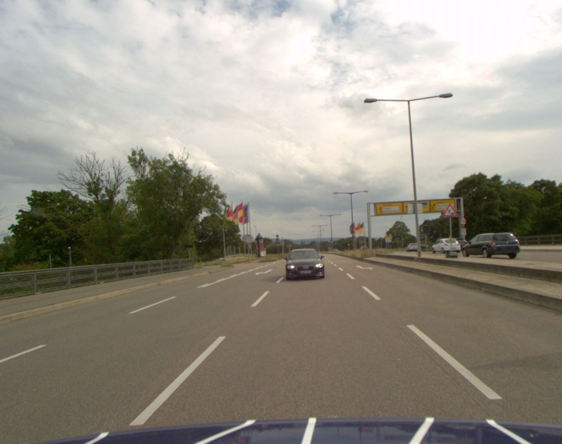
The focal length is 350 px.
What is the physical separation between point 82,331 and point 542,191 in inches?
2930

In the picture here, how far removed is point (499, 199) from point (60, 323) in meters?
55.3

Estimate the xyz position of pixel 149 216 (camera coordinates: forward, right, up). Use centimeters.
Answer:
(3063, -1095, 35)

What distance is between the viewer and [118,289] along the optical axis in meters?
16.7

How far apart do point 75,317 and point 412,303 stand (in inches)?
374

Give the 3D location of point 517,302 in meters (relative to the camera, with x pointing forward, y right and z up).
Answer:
(7.71, 5.70, -1.92)

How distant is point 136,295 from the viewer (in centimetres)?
1517

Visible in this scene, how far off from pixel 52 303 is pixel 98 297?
56.0 inches

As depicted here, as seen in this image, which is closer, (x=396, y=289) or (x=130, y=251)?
(x=396, y=289)

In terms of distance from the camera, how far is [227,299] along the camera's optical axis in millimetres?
11714

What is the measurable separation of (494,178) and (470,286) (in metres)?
53.1

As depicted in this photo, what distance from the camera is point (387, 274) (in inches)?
681

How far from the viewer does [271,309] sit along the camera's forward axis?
908 centimetres

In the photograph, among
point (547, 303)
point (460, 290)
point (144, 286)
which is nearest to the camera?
point (547, 303)

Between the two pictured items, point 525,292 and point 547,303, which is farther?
point 525,292

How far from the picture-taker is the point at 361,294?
1092 centimetres

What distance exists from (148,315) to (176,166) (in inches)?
830

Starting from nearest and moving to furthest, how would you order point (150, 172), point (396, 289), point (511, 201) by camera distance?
point (396, 289), point (150, 172), point (511, 201)

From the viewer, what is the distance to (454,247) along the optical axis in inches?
1217

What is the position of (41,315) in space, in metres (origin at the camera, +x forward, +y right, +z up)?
(10.90, -7.06, -2.82)

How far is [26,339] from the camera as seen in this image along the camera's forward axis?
7981 millimetres

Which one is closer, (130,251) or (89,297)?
(89,297)

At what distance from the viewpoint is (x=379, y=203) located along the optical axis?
45.1 m
